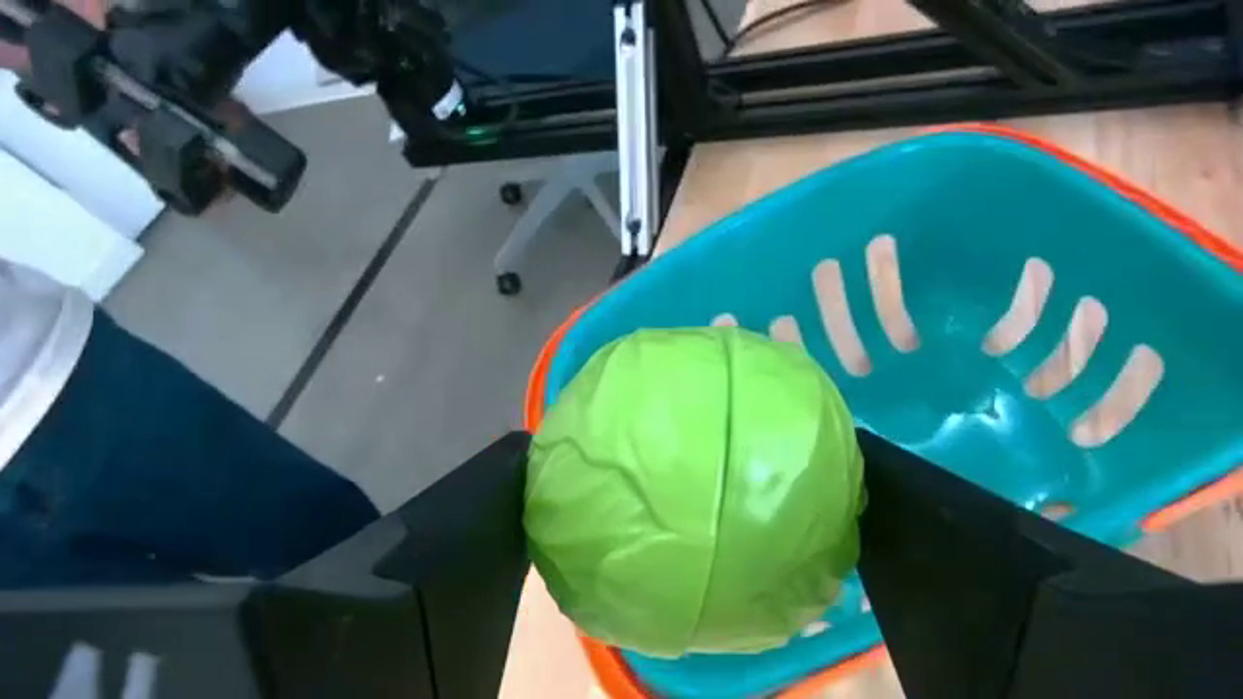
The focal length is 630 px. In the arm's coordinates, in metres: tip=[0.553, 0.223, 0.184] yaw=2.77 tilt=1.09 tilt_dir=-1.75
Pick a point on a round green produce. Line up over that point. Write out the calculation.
Round green produce: pixel (696, 472)
Going straight down, the gripper lands at: (692, 457)
Gap right in the image ≈ 0.006 m
Gap up in the image ≈ -0.015 m
Image right, in the arm's axes = (cos(yaw), sin(yaw)) = (cos(2.77), sin(2.77)) = (-0.932, 0.363)
Image up, in the arm's axes = (-sin(yaw), cos(yaw)) = (-0.363, -0.932)
Move = gap right × image right + gap up × image up = 0.006 × (-0.932, 0.363) + (-0.015) × (-0.363, -0.932) = (0.000, 0.016) m
Target = tip + move = (0.553, 0.223) + (0.000, 0.016) = (0.553, 0.239) m
Distance to move = √(0.000² + 0.016²) = 0.016 m
Lined up before the move (within 0.02 m)? 0.016 < 0.02, so yes
